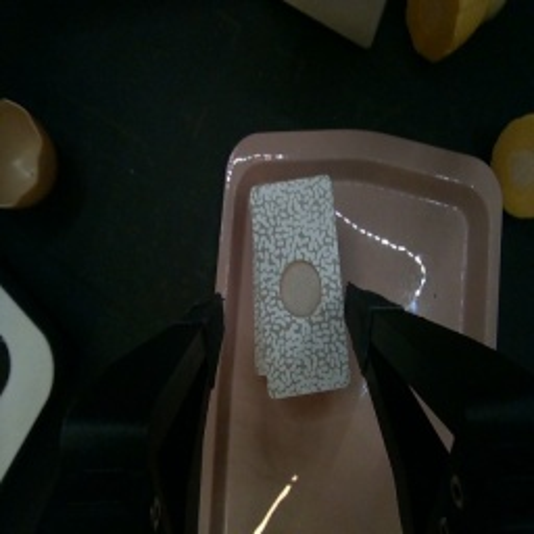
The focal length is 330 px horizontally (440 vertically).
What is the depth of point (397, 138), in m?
0.186
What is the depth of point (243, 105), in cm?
21.1
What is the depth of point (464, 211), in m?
0.190
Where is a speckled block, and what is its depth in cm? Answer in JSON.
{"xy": [297, 261], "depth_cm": 15.7}
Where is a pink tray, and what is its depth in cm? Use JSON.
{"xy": [447, 272], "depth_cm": 19.2}
